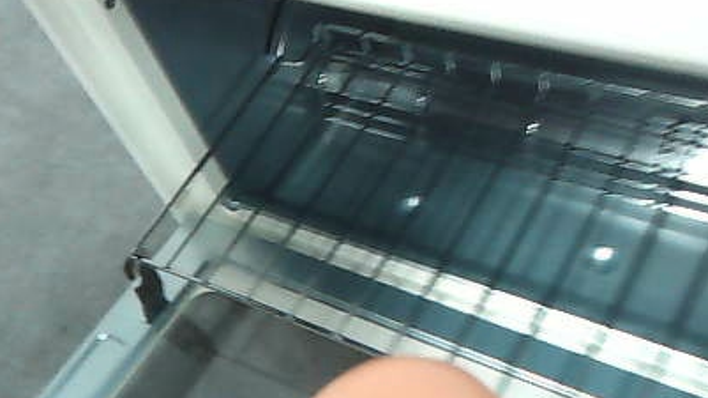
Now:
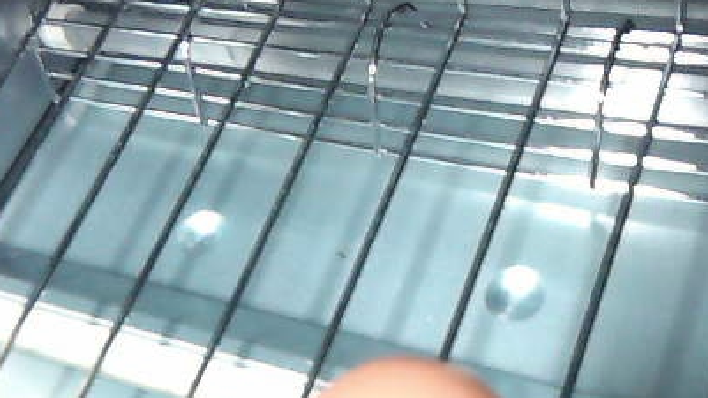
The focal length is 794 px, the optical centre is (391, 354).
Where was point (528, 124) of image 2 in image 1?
[617, 168]
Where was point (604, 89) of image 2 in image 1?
[662, 152]
